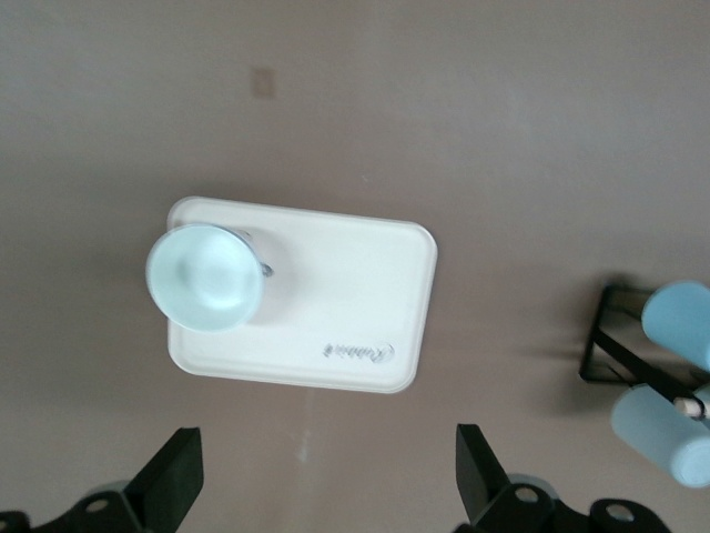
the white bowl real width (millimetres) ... 121
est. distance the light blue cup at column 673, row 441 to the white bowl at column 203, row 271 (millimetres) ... 519
